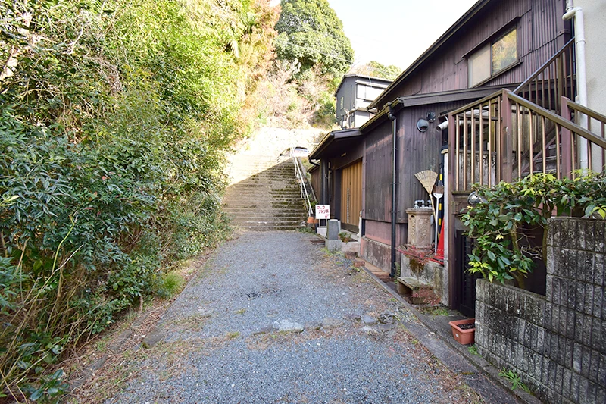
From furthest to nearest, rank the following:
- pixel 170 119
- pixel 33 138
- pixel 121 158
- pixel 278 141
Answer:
1. pixel 278 141
2. pixel 170 119
3. pixel 121 158
4. pixel 33 138

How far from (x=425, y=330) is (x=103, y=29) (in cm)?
532

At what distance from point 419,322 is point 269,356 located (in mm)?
1813

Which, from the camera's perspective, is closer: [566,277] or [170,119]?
[566,277]

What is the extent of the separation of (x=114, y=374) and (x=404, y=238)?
4.38m

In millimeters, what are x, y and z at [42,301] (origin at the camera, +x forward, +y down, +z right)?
(2123, 848, -2223)

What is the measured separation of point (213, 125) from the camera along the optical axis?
6.21 meters

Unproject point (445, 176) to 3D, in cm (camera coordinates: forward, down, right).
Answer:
(327, -34, 188)

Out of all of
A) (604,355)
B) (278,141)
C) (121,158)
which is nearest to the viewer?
(604,355)

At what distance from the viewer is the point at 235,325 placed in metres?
2.94

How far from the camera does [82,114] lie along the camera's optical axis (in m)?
2.85

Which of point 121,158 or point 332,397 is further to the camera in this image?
point 121,158

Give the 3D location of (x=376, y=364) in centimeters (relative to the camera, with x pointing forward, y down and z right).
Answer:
(224, 147, 66)

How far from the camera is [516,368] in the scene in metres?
1.92

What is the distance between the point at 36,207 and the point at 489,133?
4.38 meters

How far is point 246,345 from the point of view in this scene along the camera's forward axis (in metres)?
2.55

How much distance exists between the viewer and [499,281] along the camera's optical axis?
2162 mm

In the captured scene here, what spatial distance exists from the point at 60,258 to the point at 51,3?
285cm

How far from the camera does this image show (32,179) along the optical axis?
5.44 feet

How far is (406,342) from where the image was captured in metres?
2.59

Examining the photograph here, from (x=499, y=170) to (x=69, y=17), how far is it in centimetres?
496

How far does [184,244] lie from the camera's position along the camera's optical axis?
5121mm

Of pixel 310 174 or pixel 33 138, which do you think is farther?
pixel 310 174
